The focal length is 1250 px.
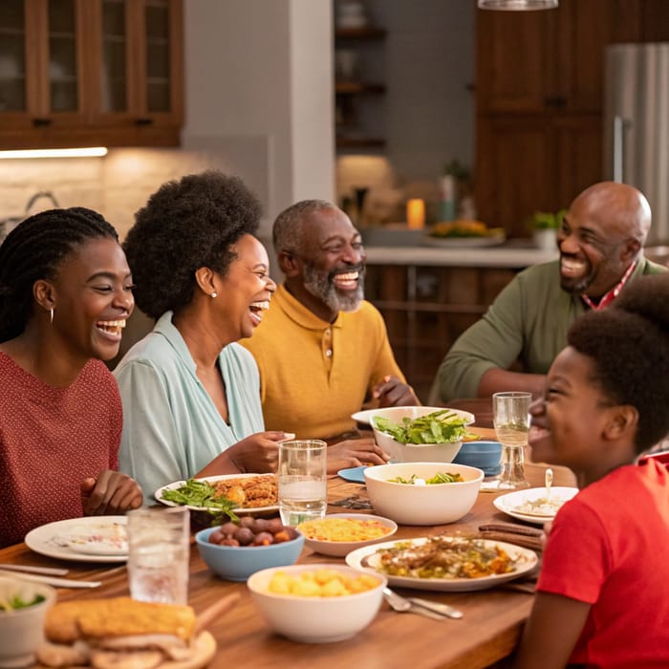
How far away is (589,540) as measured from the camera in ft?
5.57

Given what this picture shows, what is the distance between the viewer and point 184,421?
2645 mm

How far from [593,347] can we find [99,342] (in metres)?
0.97

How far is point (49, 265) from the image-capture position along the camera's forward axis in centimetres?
233

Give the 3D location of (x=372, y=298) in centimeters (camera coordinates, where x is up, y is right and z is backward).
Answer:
(20, 21, -693)

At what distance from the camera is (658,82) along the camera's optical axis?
725 cm

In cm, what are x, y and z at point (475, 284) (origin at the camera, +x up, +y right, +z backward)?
(26, 74, -653)

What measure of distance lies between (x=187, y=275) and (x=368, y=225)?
6012mm

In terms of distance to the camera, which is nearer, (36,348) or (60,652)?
(60,652)

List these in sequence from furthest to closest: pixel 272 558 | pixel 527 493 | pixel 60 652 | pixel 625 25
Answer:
pixel 625 25
pixel 527 493
pixel 272 558
pixel 60 652

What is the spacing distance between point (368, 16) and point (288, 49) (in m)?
3.42

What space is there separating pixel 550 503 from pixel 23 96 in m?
4.04

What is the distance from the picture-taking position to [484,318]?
13.1ft

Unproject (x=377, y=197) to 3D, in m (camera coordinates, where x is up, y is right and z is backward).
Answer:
(1.00, 0.32, -9.12)

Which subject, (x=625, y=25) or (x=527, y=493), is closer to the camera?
(x=527, y=493)

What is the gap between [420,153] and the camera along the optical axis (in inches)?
358

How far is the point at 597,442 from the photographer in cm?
182

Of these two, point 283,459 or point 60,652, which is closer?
point 60,652

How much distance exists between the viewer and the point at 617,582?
172 cm

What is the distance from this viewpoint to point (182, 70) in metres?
6.19

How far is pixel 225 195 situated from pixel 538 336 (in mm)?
1358

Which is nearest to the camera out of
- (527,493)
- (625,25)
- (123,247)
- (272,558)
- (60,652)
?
(60,652)

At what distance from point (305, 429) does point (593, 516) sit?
1.79 meters
